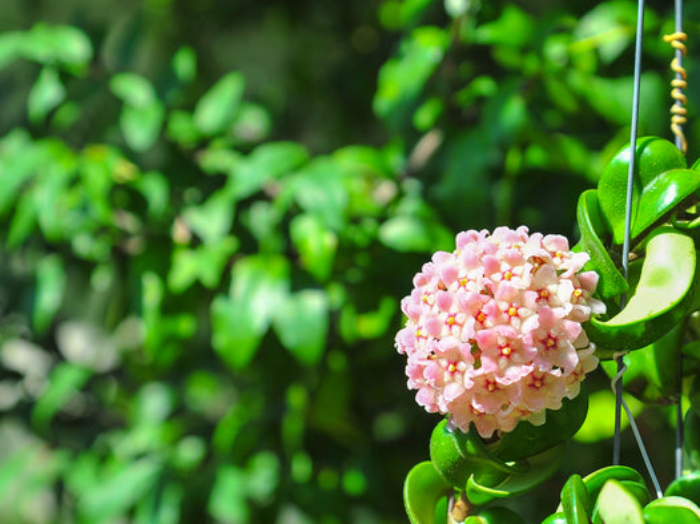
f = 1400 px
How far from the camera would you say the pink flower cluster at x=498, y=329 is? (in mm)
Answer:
432
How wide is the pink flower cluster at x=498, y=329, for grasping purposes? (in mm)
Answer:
61
